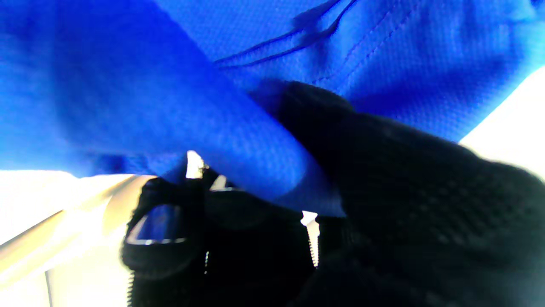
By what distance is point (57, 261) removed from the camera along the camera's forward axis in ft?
0.80

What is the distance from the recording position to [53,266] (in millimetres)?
242

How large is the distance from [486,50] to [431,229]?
0.784ft

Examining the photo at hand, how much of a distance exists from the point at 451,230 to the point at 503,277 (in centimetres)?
1.4

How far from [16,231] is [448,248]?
1.377 ft

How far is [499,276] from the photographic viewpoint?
1.99 inches

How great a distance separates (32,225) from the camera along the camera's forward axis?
0.908ft

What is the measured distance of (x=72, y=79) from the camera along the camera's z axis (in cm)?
8.7

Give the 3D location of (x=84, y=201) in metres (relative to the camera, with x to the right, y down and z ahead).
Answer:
(-0.230, 0.058, 0.278)

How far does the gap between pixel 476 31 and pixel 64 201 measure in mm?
469

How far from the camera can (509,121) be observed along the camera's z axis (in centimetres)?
28.6

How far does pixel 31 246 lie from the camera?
0.26 metres

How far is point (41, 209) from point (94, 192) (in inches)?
2.39

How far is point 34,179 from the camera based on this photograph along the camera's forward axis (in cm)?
23.6

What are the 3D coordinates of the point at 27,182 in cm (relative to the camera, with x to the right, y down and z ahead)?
(-25.3, 3.0, 23.4)

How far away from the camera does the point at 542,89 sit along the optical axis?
0.28 metres

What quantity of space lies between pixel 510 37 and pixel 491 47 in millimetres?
20

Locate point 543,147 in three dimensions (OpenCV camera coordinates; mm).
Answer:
(318, -6, 268)
